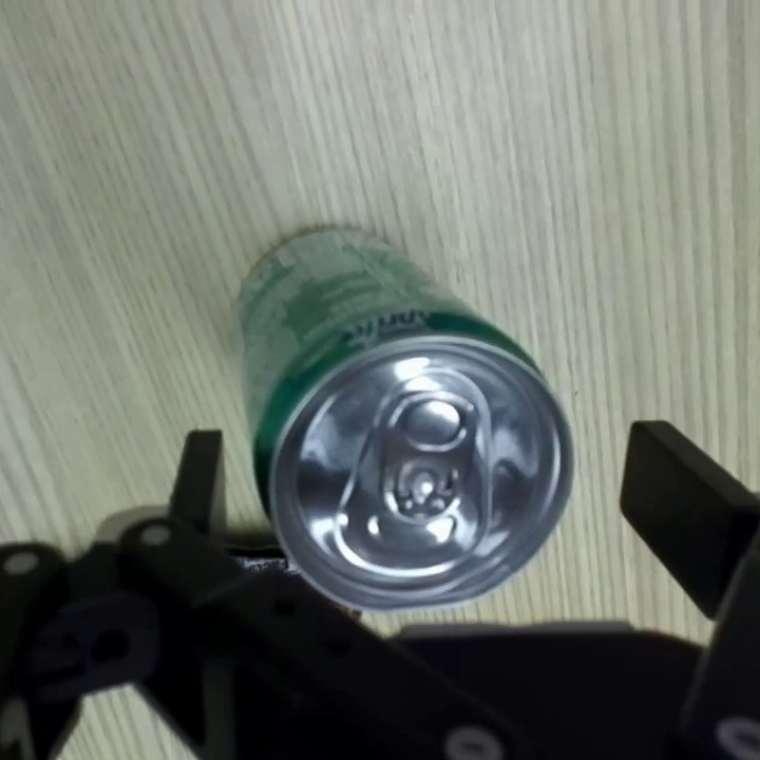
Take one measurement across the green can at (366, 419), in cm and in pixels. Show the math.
Real size ≈ 5.3 cm
Edge pixels: (252, 435), (553, 395)
Size in the image = √((553 - 252)² + (435 - 395)²) = 304 px
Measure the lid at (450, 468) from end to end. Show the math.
Real size ≈ 5.3 cm
Edge pixels: (270, 488), (571, 455)
Size in the image = √((571 - 270)² + (488 - 455)²) = 303 px
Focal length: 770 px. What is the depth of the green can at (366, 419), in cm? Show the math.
Distance = focal length × real size / size in the image = 770 × 5.3 / 304 = 13.4 cm
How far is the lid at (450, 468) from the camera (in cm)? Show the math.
Distance = focal length × real size / size in the image = 770 × 5.3 / 303 = 13.5 cm
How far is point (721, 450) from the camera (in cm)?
26.5
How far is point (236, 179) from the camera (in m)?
0.214
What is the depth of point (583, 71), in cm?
21.3
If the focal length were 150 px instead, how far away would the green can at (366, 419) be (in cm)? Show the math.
Distance = focal length × real size / size in the image = 150 × 5.3 / 304 = 2.6 cm
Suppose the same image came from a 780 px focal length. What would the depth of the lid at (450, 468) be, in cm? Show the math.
Distance = focal length × real size / size in the image = 780 × 5.3 / 303 = 13.6 cm
